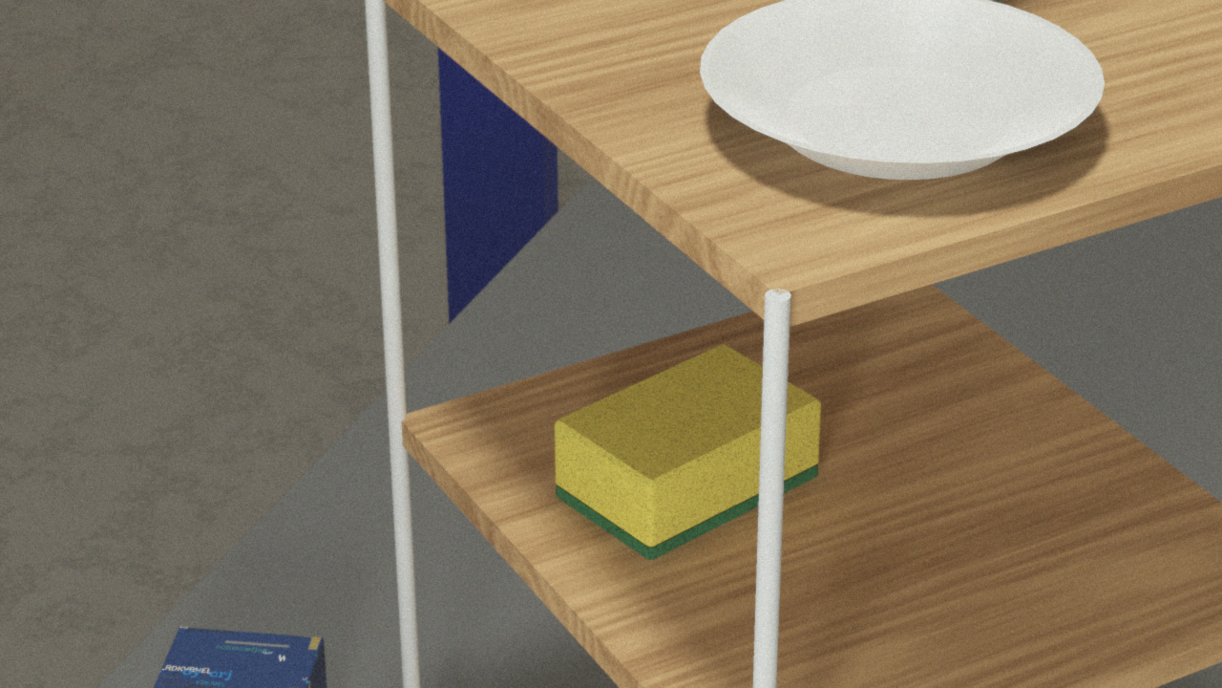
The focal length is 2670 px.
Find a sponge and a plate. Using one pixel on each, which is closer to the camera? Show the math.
Sponge: at (679, 451), depth ≈ 112.3 cm
Plate: at (902, 82), depth ≈ 99.8 cm
Compare the depths: 99.8 < 112.3
Answer: plate
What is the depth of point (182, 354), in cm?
351.4
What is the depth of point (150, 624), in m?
3.016
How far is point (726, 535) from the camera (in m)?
1.140
